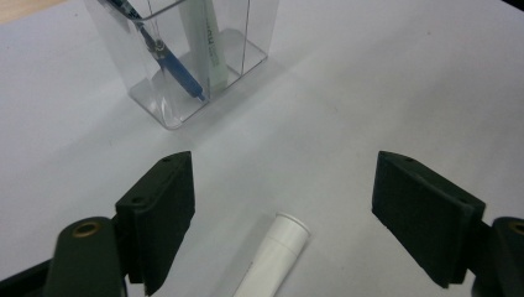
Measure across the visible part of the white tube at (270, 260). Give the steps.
Actual span ~ 2.2 cm
Edge pixels: (257, 253), (288, 270)
Apparent span = sqrt((288 - 257)**2 + (270 - 253)**2) = 35 px
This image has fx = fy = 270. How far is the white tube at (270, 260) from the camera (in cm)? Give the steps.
Distance from the camera = focal length * actual span / apparent span = 270 * 2.2 / 35 = 17.0 cm
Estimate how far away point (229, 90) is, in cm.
24.5
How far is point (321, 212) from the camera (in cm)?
20.0
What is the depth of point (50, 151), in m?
0.196
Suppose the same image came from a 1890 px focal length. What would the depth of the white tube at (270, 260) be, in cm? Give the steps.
Distance from the camera = focal length * actual span / apparent span = 1890 * 2.2 / 35 = 118.8 cm
